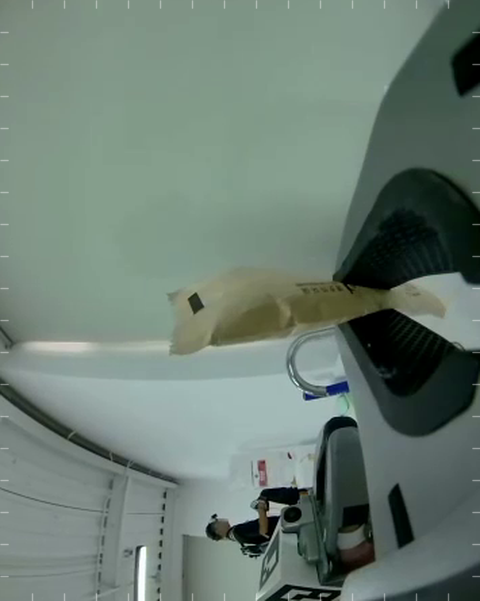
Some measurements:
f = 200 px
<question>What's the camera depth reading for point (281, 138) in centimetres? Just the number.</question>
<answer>39.5</answer>
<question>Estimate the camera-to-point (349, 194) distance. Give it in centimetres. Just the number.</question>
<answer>47.3</answer>
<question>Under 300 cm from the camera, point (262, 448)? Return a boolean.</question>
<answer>true</answer>
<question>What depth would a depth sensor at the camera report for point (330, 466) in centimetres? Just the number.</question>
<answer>10.9</answer>
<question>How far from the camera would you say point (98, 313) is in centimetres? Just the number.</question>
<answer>69.0</answer>
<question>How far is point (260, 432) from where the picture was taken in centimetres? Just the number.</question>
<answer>106.1</answer>
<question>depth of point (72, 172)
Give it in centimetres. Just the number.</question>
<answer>39.3</answer>
